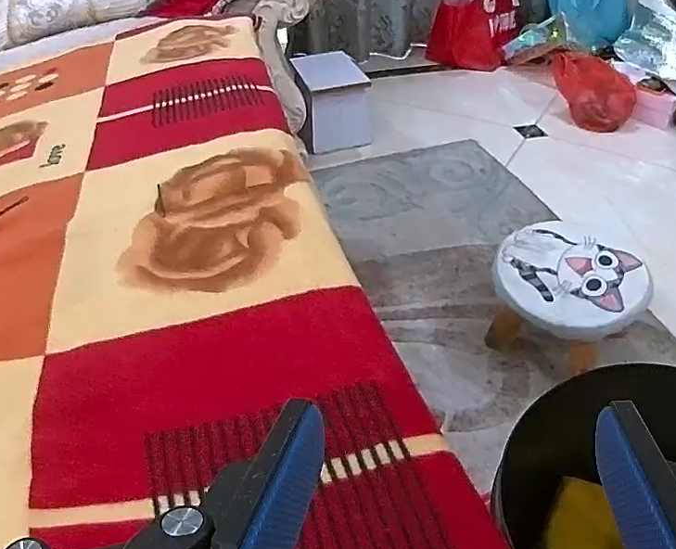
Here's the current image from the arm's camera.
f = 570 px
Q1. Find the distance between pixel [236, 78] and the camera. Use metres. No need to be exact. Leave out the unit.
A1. 0.72

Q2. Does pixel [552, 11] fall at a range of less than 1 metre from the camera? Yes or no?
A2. no

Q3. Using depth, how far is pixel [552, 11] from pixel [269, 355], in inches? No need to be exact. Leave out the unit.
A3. 84

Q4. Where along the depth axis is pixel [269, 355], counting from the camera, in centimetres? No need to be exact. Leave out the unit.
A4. 35

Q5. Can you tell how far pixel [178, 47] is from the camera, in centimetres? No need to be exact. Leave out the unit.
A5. 86

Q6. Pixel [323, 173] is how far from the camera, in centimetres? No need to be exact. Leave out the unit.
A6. 148

